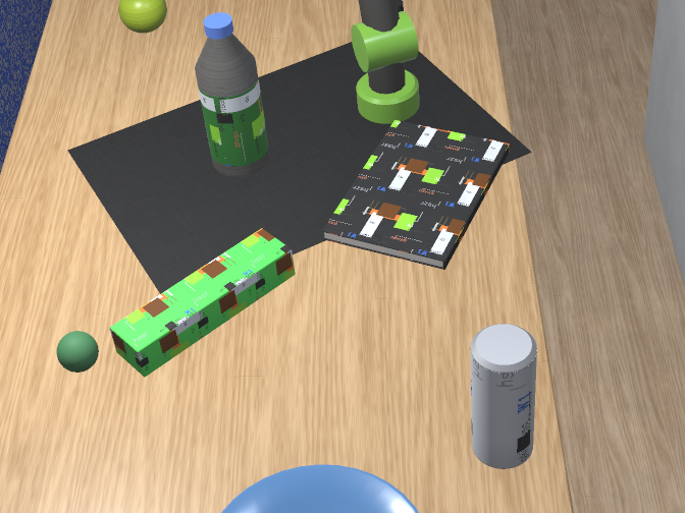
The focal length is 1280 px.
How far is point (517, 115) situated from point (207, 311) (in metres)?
1.393

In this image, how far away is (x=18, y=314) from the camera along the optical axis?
129.1cm

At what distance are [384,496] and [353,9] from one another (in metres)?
0.781

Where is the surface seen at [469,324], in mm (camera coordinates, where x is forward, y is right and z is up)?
(1233, 122, -65)

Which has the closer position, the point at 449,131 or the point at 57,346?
the point at 57,346

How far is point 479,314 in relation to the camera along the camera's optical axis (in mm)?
1242

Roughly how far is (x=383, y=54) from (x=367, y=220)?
0.656 feet

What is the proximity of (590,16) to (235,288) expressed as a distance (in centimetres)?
170.0

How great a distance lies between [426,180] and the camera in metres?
1.374

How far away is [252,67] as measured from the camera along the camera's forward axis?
1348 millimetres

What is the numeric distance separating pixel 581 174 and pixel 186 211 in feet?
3.773

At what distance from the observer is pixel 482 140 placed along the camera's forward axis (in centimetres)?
141.6

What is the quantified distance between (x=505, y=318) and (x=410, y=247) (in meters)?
0.128

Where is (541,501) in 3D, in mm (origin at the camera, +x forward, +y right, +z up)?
(1079, 168, -206)

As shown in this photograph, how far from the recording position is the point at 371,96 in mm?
1454

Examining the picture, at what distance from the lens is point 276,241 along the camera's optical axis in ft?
4.214

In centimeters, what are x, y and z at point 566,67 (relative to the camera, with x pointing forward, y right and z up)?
(260.1, 45.4, 38.4)

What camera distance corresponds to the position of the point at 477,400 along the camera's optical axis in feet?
3.469

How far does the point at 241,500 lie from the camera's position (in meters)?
1.077
